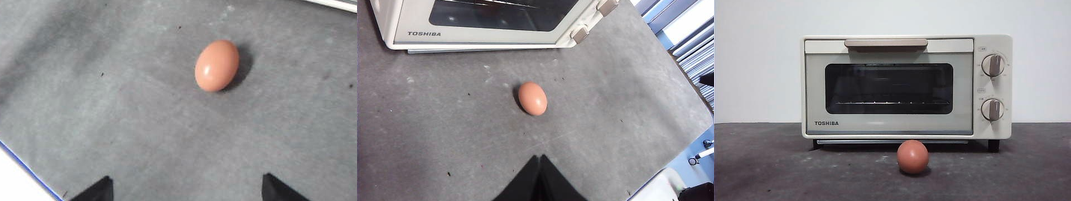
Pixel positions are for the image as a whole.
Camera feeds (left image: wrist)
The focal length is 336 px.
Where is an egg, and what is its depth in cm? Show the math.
Pixel: (216, 65)
Edges: (204, 90), (229, 40)
Size in the image = sqrt((229 - 204)^2 + (90 - 40)^2) = 56 px
Physical size: about 5.9 cm
Depth = focal length * physical size / size in the image = 336 * 5.9 / 56 = 35.4 cm
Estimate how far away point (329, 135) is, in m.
0.309
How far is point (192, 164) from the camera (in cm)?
35.1
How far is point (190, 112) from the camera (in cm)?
37.7
